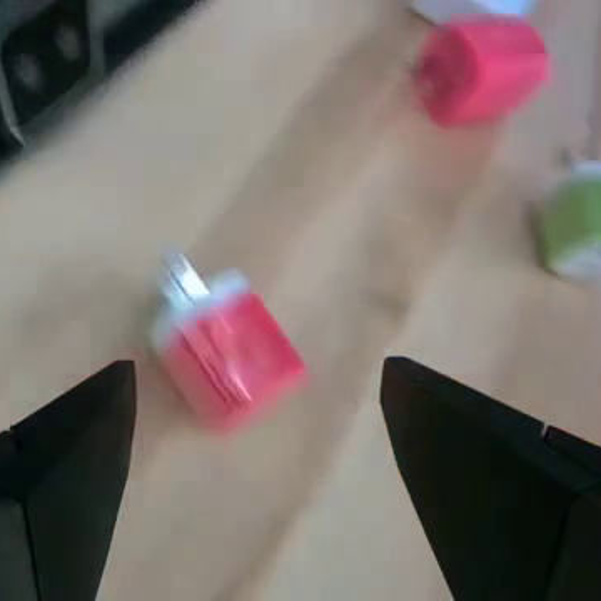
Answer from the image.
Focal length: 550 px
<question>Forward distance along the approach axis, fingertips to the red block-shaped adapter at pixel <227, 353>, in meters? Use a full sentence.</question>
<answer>The forward distance from the fingertips along the tool axis to the red block-shaped adapter at pixel <227, 353> is 0.031 meters.</answer>
